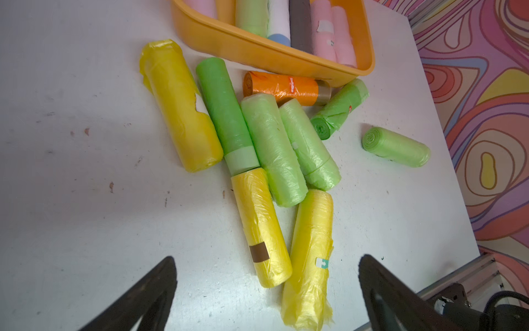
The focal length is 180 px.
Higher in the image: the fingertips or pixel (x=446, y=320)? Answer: the fingertips
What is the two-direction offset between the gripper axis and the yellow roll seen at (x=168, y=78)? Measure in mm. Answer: left 109 mm / up 73 mm
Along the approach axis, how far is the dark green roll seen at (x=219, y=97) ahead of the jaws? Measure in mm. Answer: approximately 184 mm
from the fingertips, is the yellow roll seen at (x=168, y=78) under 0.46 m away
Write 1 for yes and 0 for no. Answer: 1
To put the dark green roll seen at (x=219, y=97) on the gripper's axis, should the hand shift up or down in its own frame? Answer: up
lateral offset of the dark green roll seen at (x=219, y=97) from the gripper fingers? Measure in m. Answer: left 0.059 m
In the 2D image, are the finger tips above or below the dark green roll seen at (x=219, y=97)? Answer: below
